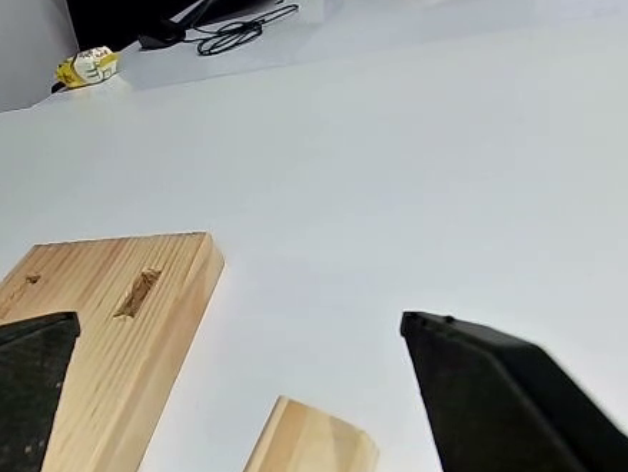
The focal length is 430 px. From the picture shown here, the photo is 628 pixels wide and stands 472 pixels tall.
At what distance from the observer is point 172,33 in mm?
790

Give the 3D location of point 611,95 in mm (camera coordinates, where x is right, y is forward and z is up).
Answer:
(181, 314, 84)

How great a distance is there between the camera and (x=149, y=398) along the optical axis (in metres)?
0.167

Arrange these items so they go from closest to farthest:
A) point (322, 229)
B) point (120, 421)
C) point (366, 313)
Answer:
point (120, 421), point (366, 313), point (322, 229)

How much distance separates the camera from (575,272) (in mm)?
199

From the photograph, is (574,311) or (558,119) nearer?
(574,311)

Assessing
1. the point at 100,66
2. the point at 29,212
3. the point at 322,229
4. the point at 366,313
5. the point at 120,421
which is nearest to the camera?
the point at 120,421

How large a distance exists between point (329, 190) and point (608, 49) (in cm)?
23.6

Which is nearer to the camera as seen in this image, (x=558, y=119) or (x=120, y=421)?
(x=120, y=421)

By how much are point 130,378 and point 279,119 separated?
301 mm

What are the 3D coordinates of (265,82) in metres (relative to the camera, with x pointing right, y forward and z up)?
(-0.056, 0.508, 0.168)

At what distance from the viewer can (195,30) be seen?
849 millimetres

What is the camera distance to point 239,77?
0.549 metres

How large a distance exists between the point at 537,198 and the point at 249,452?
19.1 centimetres

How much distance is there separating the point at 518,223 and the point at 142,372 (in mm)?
190

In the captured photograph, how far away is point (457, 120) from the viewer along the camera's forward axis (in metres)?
0.332

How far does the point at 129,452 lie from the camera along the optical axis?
14.9 cm

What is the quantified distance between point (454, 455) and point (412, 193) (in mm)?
205

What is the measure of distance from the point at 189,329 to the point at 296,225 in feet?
0.322

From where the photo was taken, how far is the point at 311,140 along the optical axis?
36.2cm

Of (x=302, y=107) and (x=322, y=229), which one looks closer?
(x=322, y=229)

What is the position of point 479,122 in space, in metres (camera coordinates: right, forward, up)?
(0.108, 0.323, 0.073)

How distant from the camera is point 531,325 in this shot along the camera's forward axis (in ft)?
0.592
